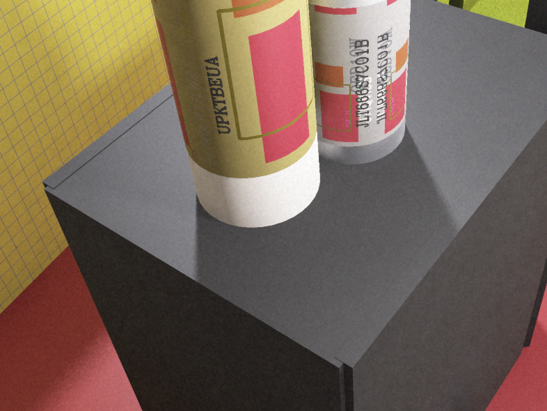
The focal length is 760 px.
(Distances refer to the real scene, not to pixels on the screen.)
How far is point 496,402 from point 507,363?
0.044 m

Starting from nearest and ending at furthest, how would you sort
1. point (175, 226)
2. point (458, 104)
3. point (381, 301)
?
point (381, 301) < point (175, 226) < point (458, 104)

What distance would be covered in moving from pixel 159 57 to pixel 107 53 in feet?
0.331

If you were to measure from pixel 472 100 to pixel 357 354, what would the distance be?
209mm

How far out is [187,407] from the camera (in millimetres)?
581

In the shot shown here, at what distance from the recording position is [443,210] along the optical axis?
0.432 meters

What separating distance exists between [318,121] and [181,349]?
0.178 meters

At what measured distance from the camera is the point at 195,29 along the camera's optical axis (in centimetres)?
34.3

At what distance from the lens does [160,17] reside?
354mm

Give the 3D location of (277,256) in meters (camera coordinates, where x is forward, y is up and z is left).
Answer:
(0.420, -0.028, -0.002)

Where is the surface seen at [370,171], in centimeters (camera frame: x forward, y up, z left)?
(45.9, 2.1, -5.9)

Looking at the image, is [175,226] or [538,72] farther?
[538,72]

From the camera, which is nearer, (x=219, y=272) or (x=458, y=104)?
(x=219, y=272)

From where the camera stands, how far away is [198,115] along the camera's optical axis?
0.385 metres

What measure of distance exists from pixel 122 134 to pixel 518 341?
0.457 m

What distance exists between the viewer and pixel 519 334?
73.4 centimetres

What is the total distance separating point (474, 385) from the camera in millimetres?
651

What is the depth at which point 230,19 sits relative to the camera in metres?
0.336

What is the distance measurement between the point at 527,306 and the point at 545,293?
0.503ft

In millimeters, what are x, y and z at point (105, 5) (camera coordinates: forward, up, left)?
(875, 231, 195)

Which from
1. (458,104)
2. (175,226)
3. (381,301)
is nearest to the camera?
(381,301)

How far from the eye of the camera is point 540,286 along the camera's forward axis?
0.722m
